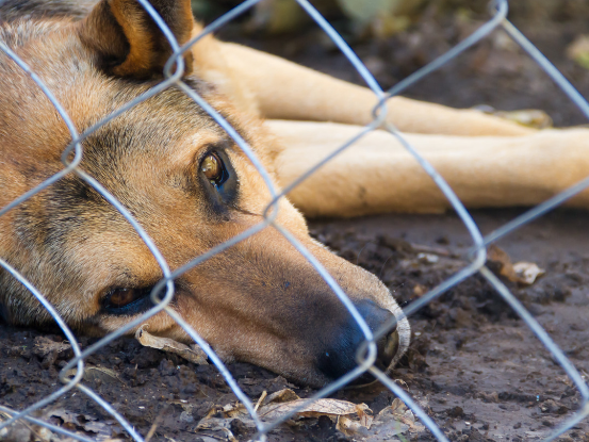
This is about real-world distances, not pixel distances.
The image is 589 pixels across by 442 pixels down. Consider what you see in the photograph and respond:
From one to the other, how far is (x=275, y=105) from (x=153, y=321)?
6.79 ft

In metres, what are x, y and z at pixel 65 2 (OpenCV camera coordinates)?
(-1.03, -0.99, 3.34)

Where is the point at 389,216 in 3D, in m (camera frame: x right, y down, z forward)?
(0.50, -0.02, 4.02)

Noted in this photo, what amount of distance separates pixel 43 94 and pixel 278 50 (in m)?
3.50

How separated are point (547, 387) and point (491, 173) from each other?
1.41m

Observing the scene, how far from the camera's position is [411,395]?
8.13 feet

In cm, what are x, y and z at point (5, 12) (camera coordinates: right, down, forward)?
(-122, -89, 313)

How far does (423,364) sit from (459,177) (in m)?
1.39

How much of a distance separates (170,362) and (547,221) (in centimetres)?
221

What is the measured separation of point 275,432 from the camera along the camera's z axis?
2266 mm

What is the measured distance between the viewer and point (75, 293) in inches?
107

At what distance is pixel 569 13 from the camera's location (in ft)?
19.9

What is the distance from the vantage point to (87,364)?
8.29 ft

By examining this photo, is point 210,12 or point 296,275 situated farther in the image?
point 210,12

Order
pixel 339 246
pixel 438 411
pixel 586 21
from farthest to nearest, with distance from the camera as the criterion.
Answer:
pixel 586 21, pixel 339 246, pixel 438 411

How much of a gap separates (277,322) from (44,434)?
798 mm

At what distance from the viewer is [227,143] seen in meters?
2.87

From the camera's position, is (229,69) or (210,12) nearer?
(229,69)

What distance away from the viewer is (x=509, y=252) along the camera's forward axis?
366cm

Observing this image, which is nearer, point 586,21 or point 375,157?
point 375,157

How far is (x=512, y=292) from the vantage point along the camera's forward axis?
10.7 ft

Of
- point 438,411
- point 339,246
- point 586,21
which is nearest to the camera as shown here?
point 438,411

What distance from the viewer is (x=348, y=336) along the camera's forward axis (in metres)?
2.38
